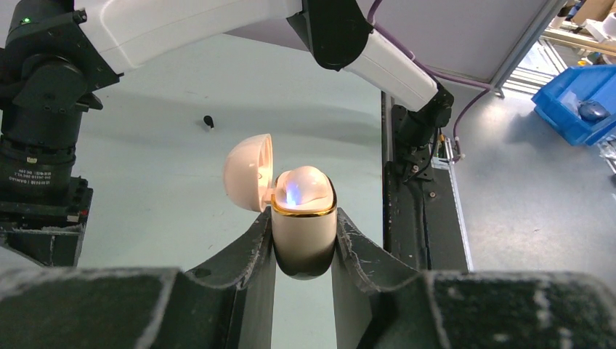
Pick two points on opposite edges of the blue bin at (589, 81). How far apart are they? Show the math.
Physical span ≈ 18.1 cm
Edges: (574, 67), (574, 145)
Apparent span = 145 − 67 = 78 px
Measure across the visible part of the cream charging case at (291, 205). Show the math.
Physical span ≈ 5.0 cm
Edges: (244, 140), (331, 260)
Apparent span = √((331 − 244)² + (260 − 140)²) = 148 px
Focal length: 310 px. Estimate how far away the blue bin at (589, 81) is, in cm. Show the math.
Depth = focal length × physical span ÷ apparent span = 310 × 18.1 ÷ 78 = 71.9 cm
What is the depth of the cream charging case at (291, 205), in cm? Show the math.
Depth = focal length × physical span ÷ apparent span = 310 × 5.0 ÷ 148 = 10.5 cm
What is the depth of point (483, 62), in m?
0.790
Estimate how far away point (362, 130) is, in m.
0.624
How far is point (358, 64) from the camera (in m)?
0.371
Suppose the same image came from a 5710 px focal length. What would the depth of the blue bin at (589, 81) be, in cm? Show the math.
Depth = focal length × physical span ÷ apparent span = 5710 × 18.1 ÷ 78 = 1325.0 cm
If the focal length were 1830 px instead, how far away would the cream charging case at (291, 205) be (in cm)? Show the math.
Depth = focal length × physical span ÷ apparent span = 1830 × 5.0 ÷ 148 = 61.8 cm
